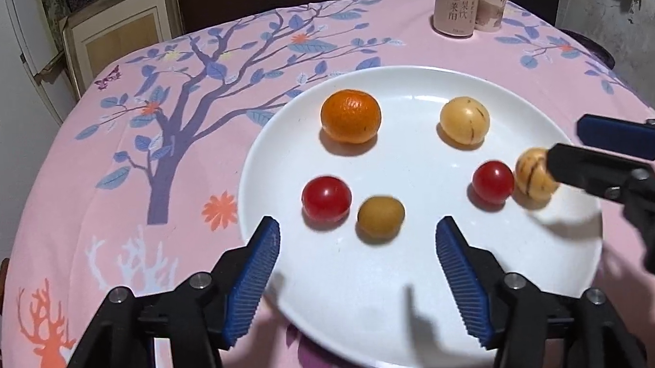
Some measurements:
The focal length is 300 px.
Which way, up or down in the image, would the red tomato near <325, 195> have to slide to end up at the white plate near <379, 307>?
down
Is the red tomato near <325, 195> narrow enough relative to a 1.9 cm gripper opening?
no
